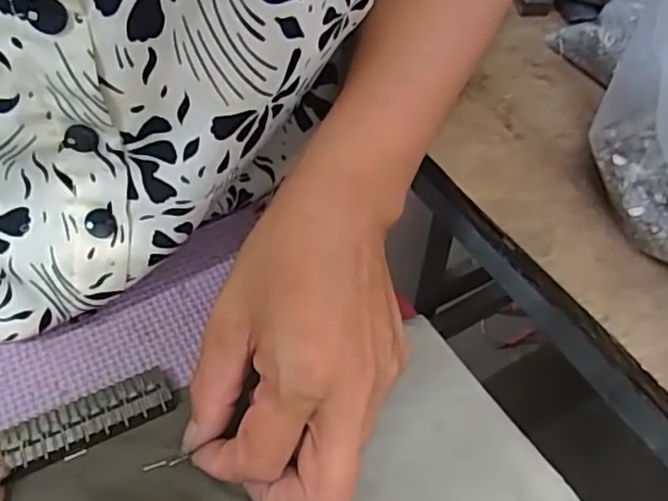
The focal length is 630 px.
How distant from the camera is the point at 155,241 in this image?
25.8 centimetres

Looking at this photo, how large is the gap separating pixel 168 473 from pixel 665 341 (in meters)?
0.212

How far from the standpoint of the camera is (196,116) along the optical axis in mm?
229

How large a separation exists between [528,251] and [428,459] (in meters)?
0.107

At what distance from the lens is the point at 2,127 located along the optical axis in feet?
0.709

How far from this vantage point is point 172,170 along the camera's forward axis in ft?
0.798

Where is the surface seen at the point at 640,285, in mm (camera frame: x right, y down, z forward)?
(136, 16, 290)

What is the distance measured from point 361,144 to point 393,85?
0.112 feet

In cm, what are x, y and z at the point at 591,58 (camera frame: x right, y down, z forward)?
(14.5, -10.8, 36.6)

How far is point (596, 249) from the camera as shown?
30.0 cm

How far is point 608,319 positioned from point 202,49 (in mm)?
201

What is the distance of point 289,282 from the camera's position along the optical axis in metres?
0.217

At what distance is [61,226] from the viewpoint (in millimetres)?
251

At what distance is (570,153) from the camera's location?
13.35 inches

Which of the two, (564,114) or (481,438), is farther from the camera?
(564,114)

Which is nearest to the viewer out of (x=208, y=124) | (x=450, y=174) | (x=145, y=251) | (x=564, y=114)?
(x=208, y=124)

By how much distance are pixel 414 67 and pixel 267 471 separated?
0.179 metres

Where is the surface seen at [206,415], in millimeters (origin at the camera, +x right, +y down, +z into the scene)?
(-49, 64, 239)

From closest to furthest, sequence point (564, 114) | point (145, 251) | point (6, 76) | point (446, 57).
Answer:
point (6, 76) → point (145, 251) → point (446, 57) → point (564, 114)

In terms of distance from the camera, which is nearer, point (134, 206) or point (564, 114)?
point (134, 206)

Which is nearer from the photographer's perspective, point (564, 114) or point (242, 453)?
point (242, 453)

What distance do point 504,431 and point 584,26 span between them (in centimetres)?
24.0

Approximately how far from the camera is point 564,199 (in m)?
0.317
